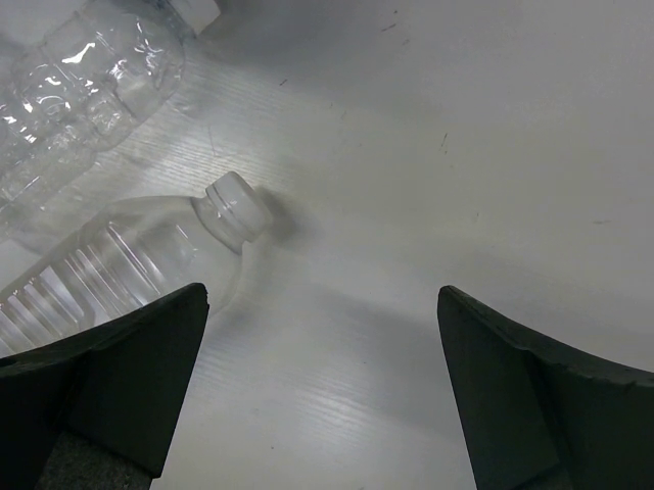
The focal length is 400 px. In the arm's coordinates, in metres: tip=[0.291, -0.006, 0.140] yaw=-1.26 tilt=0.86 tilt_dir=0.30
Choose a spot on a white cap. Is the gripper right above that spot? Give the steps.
White cap: pixel (241, 208)
Going straight down, the gripper lands at: (326, 267)
Error right in the picture: about -0.045 m
Error up in the picture: about 0.037 m
Picture right, in the arm's axes = (cos(yaw), sin(yaw)) = (cos(-1.26), sin(-1.26)) = (0.306, -0.952)
Picture up, in the arm's axes = (-sin(yaw), cos(yaw)) = (0.952, 0.306)
Move = error right * picture right + error up * picture up = -0.045 * (0.306, -0.952) + 0.037 * (0.952, 0.306) = (0.021, 0.054) m
New position = tip + move = (0.291, -0.006) + (0.021, 0.054) = (0.312, 0.048) m
Length of the move = sqrt(0.021^2 + 0.054^2) = 0.058 m
Lined up (within 0.02 m)? 0.058 >= 0.02, so no
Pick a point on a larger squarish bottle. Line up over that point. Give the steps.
Larger squarish bottle: pixel (146, 247)
Going straight down, the gripper lands at: (326, 267)
Error right in the picture: about -0.092 m
Error up in the picture: about 0.015 m
Picture right, in the arm's axes = (cos(yaw), sin(yaw)) = (cos(-1.26), sin(-1.26)) = (0.306, -0.952)
Picture up, in the arm's axes = (-sin(yaw), cos(yaw)) = (0.952, 0.306)
Move = error right * picture right + error up * picture up = -0.092 * (0.306, -0.952) + 0.015 * (0.952, 0.306) = (-0.014, 0.092) m
New position = tip + move = (0.291, -0.006) + (-0.014, 0.092) = (0.277, 0.086) m
Length of the move = sqrt((-0.014)^2 + 0.092^2) = 0.093 m
Lined up before the move (within 0.02 m)? 0.093 >= 0.02, so no
